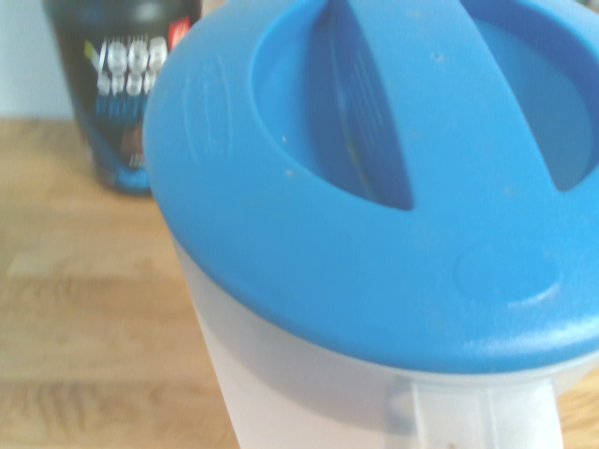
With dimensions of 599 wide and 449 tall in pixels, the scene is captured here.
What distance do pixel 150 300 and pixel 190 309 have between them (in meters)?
0.036

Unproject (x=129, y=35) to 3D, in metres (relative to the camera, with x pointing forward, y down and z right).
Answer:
(0.450, -0.145, -0.134)

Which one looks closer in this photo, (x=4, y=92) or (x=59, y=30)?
(x=59, y=30)

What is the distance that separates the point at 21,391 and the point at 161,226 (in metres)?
0.187

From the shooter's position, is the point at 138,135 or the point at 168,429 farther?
the point at 138,135

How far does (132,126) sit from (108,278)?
5.31 inches

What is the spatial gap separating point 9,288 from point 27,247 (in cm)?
4.8

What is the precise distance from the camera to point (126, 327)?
0.461 metres

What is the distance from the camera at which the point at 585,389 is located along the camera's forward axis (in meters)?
0.443

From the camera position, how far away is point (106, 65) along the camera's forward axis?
465 millimetres

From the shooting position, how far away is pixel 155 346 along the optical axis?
44.9cm

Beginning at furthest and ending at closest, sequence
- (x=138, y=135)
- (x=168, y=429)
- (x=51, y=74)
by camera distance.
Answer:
(x=51, y=74) > (x=138, y=135) > (x=168, y=429)

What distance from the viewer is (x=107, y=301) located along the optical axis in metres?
0.479

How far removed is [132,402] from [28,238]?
0.206 m

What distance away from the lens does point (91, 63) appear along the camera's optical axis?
18.30 inches

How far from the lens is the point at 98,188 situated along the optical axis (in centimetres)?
57.9

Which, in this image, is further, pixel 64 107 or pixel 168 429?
pixel 64 107

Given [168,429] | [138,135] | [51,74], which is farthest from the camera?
[51,74]

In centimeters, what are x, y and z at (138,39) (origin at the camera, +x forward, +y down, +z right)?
(45.4, -14.3, -12.9)

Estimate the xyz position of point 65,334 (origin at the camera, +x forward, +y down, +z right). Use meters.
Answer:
(0.454, 0.091, -0.187)

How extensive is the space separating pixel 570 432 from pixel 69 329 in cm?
38.8

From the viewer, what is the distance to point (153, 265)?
0.510 metres

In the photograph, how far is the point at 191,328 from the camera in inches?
18.21
